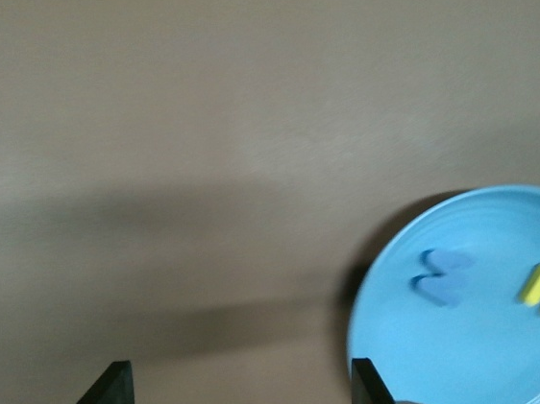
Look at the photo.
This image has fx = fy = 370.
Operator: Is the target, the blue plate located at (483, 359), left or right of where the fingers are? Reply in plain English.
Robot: The answer is right.
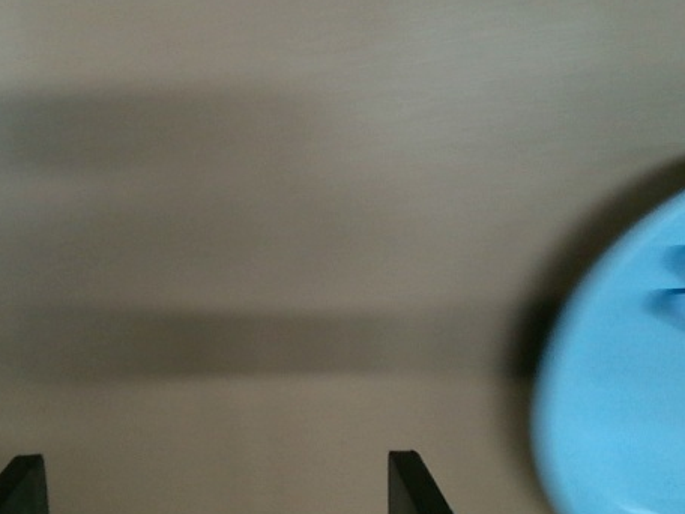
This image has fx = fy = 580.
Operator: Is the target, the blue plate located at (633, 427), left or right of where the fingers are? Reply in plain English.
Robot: The answer is right.
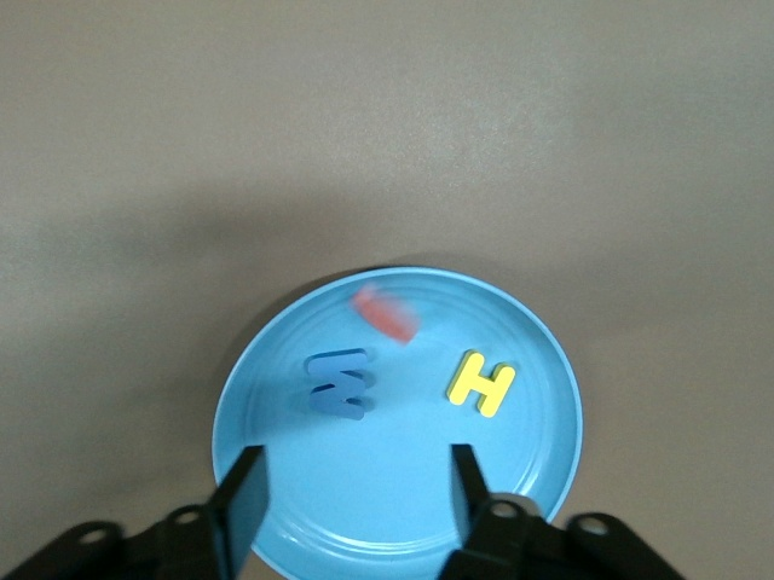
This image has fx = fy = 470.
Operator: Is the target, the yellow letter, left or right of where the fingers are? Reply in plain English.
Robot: The answer is right.
